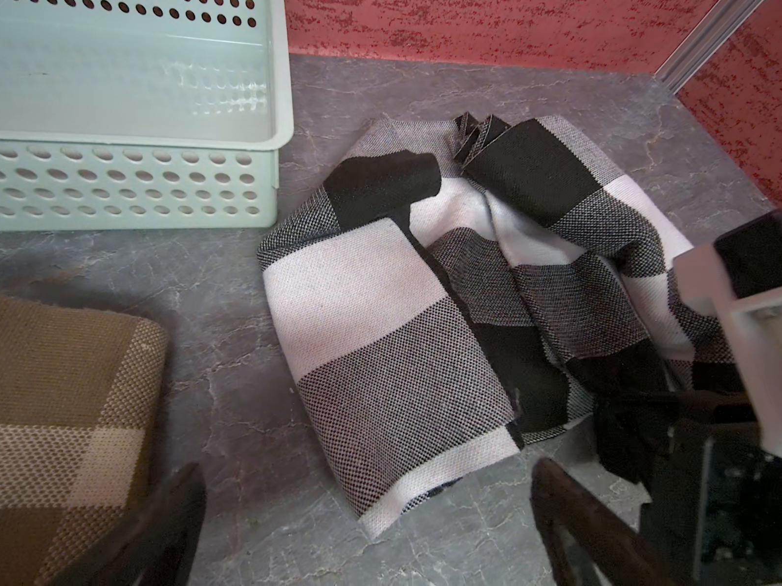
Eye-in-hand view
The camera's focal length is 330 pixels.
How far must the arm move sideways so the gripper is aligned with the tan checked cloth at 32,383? left: 16.1 centimeters
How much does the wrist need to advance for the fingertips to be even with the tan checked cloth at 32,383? 5.8 centimeters
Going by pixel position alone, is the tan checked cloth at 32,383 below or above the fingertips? above
